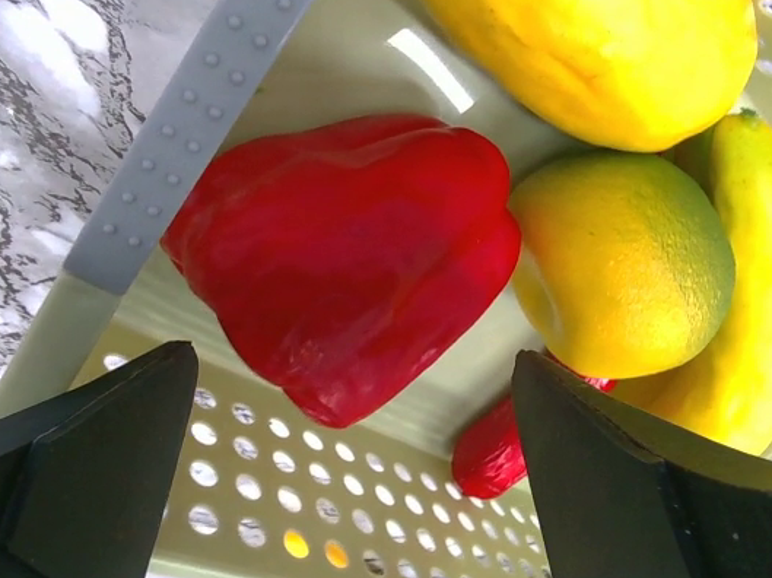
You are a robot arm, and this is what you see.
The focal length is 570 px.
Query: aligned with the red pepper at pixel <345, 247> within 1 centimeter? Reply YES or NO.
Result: NO
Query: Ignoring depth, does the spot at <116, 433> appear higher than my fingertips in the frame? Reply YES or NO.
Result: NO
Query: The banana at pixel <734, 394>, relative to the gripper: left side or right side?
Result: right
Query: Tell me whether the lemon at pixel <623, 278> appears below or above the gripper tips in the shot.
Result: above
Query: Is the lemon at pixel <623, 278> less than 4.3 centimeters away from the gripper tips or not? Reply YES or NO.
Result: NO
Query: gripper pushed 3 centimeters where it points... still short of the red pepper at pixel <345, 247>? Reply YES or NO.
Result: NO
